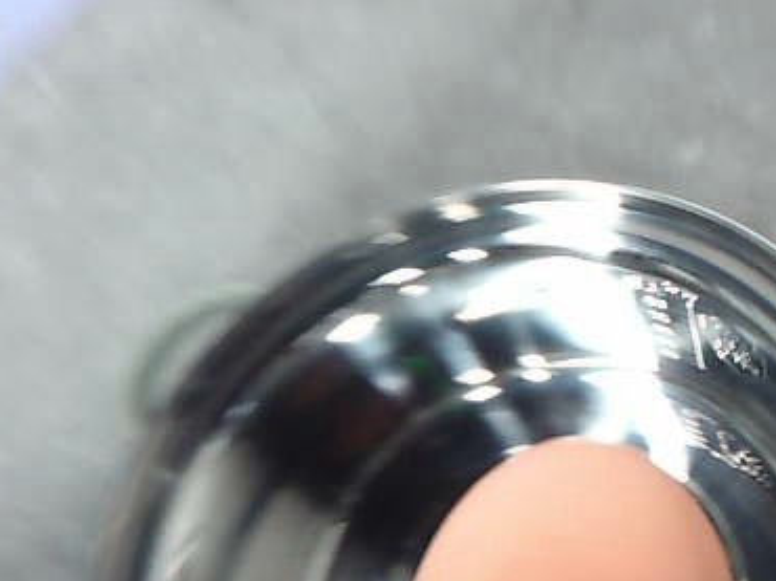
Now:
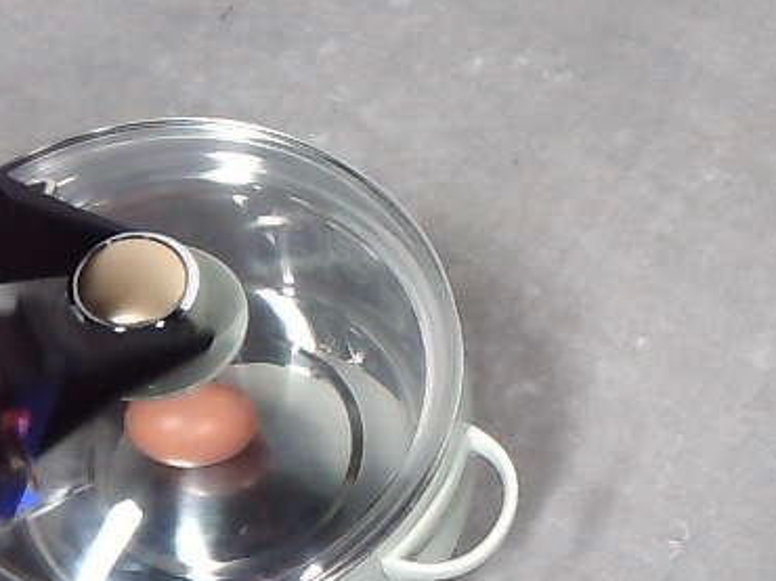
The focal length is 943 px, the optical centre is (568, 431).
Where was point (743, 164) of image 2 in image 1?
out of view
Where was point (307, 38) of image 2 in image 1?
[677, 18]
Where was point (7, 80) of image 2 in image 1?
[337, 109]
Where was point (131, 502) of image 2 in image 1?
out of view
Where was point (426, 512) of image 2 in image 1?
out of view
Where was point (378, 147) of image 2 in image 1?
[769, 155]
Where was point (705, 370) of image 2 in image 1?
out of view
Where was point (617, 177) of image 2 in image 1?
out of view
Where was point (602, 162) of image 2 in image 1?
out of view
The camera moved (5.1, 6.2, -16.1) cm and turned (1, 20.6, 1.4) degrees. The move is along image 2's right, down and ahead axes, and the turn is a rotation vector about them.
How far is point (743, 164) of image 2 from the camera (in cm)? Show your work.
In image 1: out of view, so can't triangulate
Depth by eye ≈ 63.8 cm
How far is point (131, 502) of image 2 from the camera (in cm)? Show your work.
In image 1: out of view, so can't triangulate
Depth by eye ≈ 45.1 cm
